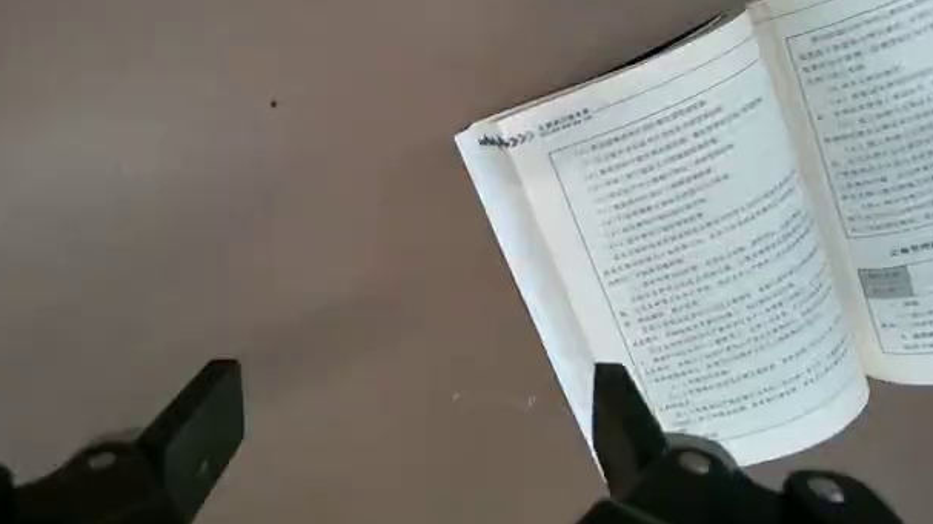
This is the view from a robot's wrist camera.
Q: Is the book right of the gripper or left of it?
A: right
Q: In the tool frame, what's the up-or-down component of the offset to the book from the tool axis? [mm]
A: 15 up
